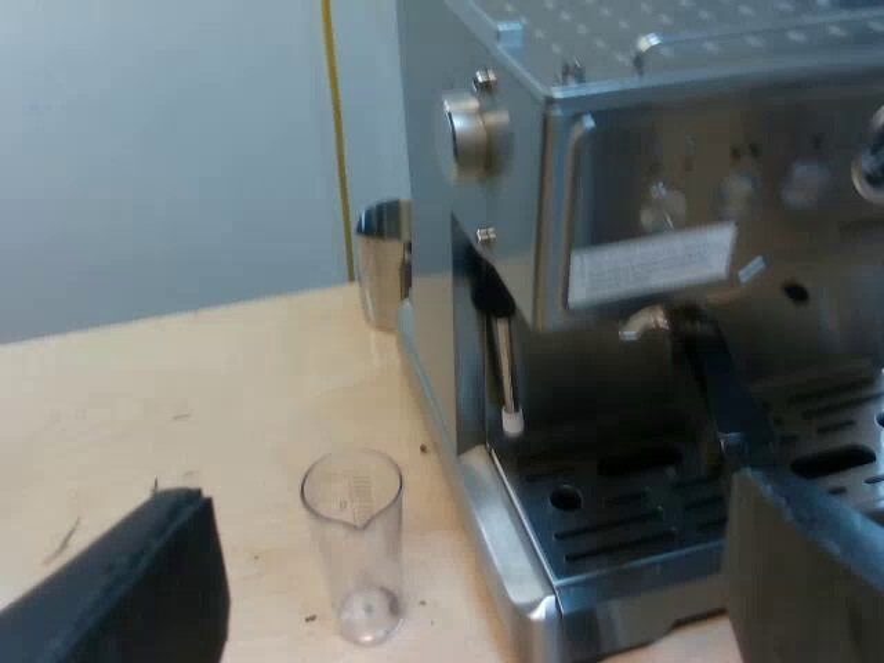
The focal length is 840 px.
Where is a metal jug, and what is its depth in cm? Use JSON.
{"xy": [380, 256], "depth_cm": 66.8}
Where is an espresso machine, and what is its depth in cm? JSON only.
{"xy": [622, 346], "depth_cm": 49.3}
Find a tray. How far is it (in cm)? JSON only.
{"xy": [649, 511], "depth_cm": 47.3}
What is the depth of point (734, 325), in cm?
51.5
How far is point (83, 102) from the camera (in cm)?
72.4
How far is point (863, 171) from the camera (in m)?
0.327
